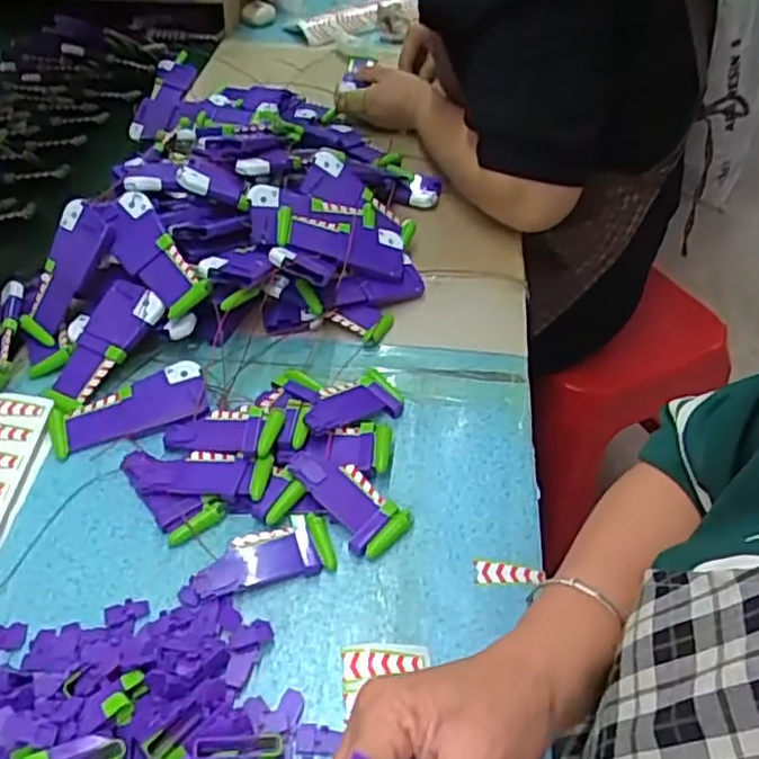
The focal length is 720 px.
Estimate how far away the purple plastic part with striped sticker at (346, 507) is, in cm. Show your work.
Opposite edges: (300, 452), (393, 545)
Physical span ≈ 9.1 cm
Span in pixels = sqrt((393 - 300)^2 + (545 - 452)^2) = 132 px
Depth = focal length * physical span / span in pixels = 720 * 9.1 / 132 = 49.6 cm
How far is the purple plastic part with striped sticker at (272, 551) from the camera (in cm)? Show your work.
Opposite edges: (192, 581), (334, 548)
Physical span ≈ 9.6 cm
Span in pixels = sqrt((334 - 192)^2 + (581 - 548)^2) = 146 px
Depth = focal length * physical span / span in pixels = 720 * 9.6 / 146 = 47.3 cm
